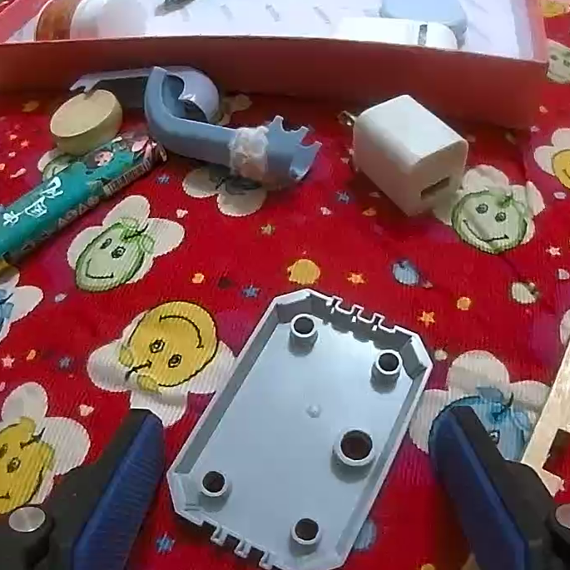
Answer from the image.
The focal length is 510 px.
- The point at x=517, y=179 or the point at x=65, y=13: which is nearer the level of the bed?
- the point at x=517, y=179
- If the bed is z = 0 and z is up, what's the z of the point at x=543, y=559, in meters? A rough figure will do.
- 0.04 m
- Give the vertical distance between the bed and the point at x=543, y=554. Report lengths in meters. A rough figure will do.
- 0.04 m
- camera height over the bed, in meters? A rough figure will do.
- 0.12 m
